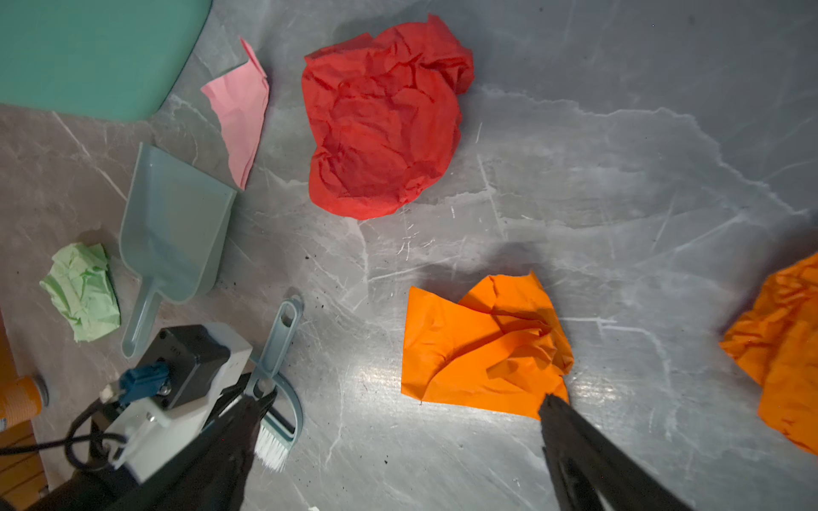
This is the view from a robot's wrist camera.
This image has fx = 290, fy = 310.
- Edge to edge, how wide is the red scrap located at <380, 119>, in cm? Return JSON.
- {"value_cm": 9.2}
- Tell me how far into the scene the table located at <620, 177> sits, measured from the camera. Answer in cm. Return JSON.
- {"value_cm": 15.3}
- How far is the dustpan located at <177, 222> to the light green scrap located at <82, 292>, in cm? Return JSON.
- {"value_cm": 18.6}
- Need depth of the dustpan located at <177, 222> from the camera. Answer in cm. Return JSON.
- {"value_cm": 29.0}
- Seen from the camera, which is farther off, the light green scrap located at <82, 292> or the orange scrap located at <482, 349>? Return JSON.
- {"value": "light green scrap"}
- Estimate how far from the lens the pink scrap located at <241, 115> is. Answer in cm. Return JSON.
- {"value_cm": 24.1}
